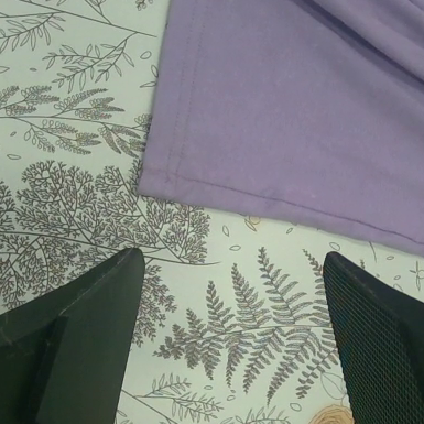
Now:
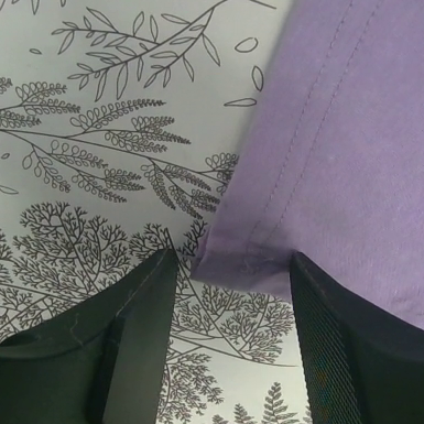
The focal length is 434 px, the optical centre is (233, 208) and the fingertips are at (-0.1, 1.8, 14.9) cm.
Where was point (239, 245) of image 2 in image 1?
[163, 172]
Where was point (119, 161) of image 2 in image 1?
[84, 127]
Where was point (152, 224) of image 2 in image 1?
[108, 166]
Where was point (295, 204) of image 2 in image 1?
[189, 138]
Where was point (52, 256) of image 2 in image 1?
[43, 201]
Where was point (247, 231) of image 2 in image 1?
[165, 162]
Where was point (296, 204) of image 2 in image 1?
[189, 138]
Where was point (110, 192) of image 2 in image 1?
[80, 148]
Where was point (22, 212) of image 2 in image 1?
[23, 171]
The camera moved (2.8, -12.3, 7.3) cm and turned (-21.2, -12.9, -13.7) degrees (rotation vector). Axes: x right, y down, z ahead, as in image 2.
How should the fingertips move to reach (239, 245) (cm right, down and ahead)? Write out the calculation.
Same point in image 1: (163, 172)
Lens distortion: small
Without the rotation = (163, 172) rotated by (21.2, 12.9, 13.7) degrees = (292, -7)
Shift in y = -7 - 245 = -252 px
Pixels from centre = -7 - 208 = -215 px
Depth = (focal length × move down - pixels from centre × move ahead) / shift = (434 × (-12.3) - (-215) × 7.3) / (-252) = (-5338.2 - (-1569.5)) / (-252) = -3768.7 / (-252) = 15.0 cm
Right of the camera = (x - centre x) × depth / focal length = (239 - 233) × 15.0 / 434 = 0.2 cm
Down from the camera = (y - centre y) × depth / focal length = (245 - 208) × 15.0 / 434 = 1.3 cm
From the fingertips = (right, down, depth) - fingertips = (0.2, 1.3, 15.0) - (-0.1, 1.8, 14.9) = (0.3, -0.5, 0.1) cm
Would the fingertips close on that exact spot? yes
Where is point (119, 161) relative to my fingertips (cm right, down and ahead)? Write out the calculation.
Same point in image 1: (84, 127)
Lens distortion: small
Without the rotation = (84, 127) rotated by (21.2, 12.9, 13.7) degrees = (218, -78)
Shift in y = -78 - 161 = -239 px
Pixels from centre = -78 - 208 = -286 px
Depth = (focal length × move down - pixels from centre × move ahead) / shift = (434 × (-12.3) - (-286) × 7.3) / (-239) = (-5338.2 - (-2087.8)) / (-239) = -3250.4 / (-239) = 13.6 cm
Right of the camera = (x - centre x) × depth / focal length = (119 - 233) × 13.6 / 434 = -3.6 cm
Down from the camera = (y - centre y) × depth / focal length = (161 - 208) × 13.6 / 434 = -1.5 cm
From the fingertips = (right, down, depth) - fingertips = (-3.6, -1.5, 13.6) - (-0.1, 1.8, 14.9) = (-3.5, -3.3, -1.3) cm
Would the fingertips close on that exact spot? no
